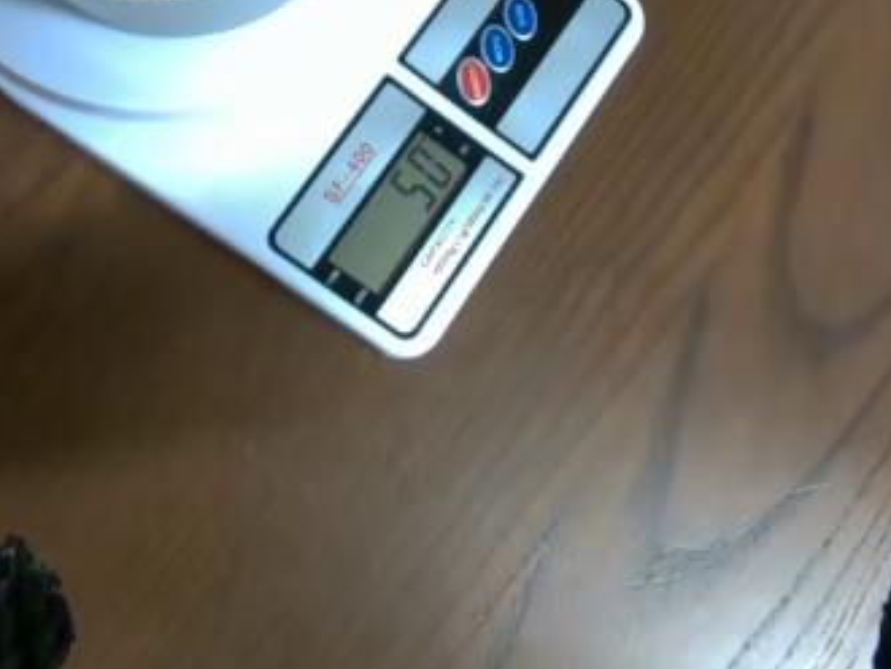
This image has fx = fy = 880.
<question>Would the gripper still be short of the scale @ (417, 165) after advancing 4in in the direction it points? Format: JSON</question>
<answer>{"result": true}</answer>
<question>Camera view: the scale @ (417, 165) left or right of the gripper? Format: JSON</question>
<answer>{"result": "left"}</answer>
